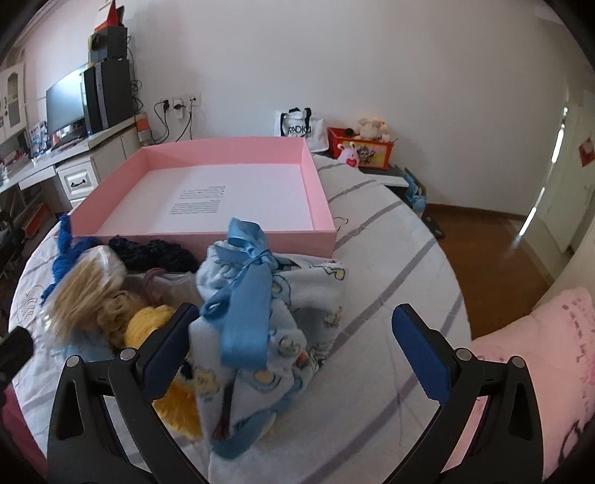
Input: Please report the distance between the lens and the point at x=406, y=105.
A: 59.6 centimetres B: 114.5 centimetres
Output: B
Input: How far do you reckon the point at x=148, y=121 is from the point at x=406, y=105?
A: 161.4 centimetres B: 86.0 centimetres
Output: A
Input: Which object has the greater depth, the point at x=275, y=183 or the point at x=301, y=134?
A: the point at x=301, y=134 B: the point at x=275, y=183
Output: A
Input: Which is nearest the camera out of the point at x=313, y=212 and the point at x=148, y=121?
A: the point at x=313, y=212 B: the point at x=148, y=121
Output: A
Input: Can you tell how far the point at x=254, y=187 is from the camera?
A: 16.2 centimetres B: 29.9 centimetres
Output: B
Input: Depth of the point at x=120, y=186 from the viewer?
A: 103.4 centimetres B: 53.0 centimetres C: 201.7 centimetres D: 27.1 centimetres
Output: D
Input: The point at x=254, y=187 is how far from the point at x=313, y=212?
A: 6.5 centimetres B: 10.4 centimetres
Output: B
Input: How much is the distance from the point at x=120, y=186 to the point at x=301, y=134?
A: 194.3 centimetres B: 101.6 centimetres C: 371.6 centimetres D: 53.1 centimetres
Output: B
